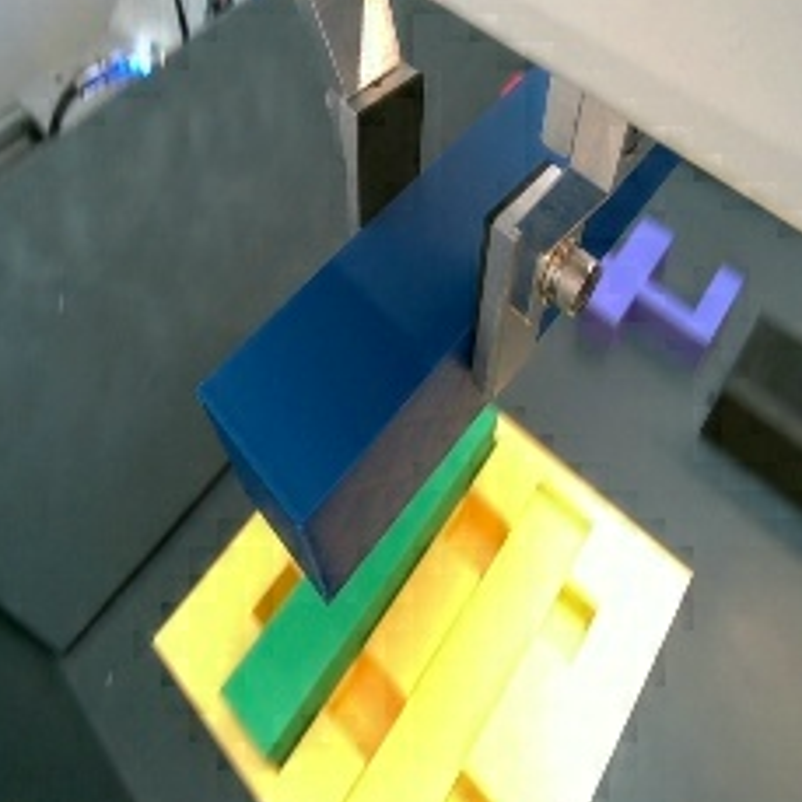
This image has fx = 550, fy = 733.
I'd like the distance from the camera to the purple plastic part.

About 460 millimeters.

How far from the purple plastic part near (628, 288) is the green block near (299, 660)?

346 millimeters or so.

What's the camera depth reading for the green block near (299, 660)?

Close to 291 millimeters.

